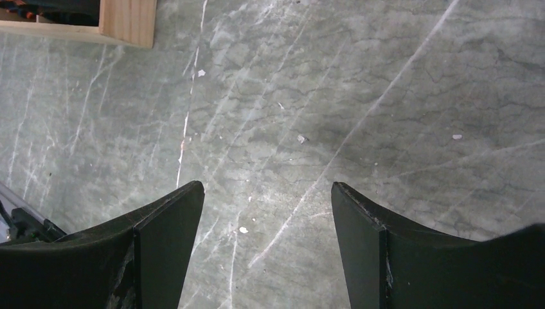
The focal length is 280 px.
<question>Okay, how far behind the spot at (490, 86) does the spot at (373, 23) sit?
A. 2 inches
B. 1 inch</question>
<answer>B</answer>
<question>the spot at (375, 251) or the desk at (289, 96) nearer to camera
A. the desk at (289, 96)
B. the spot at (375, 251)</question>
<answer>B</answer>
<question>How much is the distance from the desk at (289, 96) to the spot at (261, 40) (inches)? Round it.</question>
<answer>2 inches.</answer>
